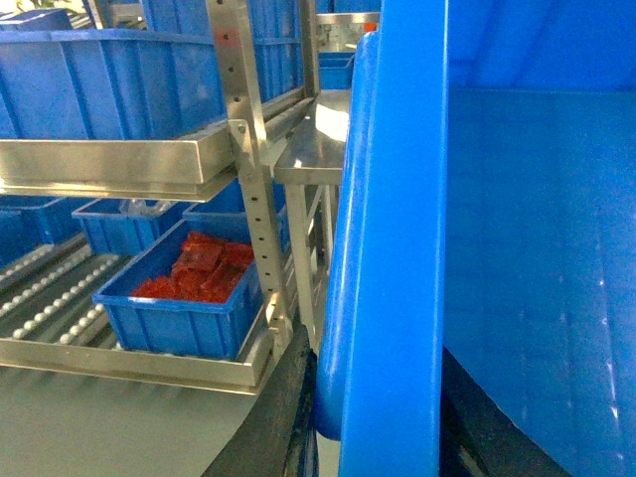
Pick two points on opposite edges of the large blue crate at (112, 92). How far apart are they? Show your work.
Physical size ≈ 16.8 cm
Edge pixels: (112, 30), (112, 138)
Apparent size = 138 - 30 = 108 px
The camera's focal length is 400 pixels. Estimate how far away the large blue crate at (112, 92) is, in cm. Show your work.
Distance from the camera = focal length · physical size / apparent size = 400 · 16.8 / 108 = 62.2 cm
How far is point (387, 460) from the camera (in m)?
0.062
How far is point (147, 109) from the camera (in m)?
0.661
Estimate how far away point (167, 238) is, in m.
1.283
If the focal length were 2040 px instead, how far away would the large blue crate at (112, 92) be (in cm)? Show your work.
Distance from the camera = focal length · physical size / apparent size = 2040 · 16.8 / 108 = 317.3 cm
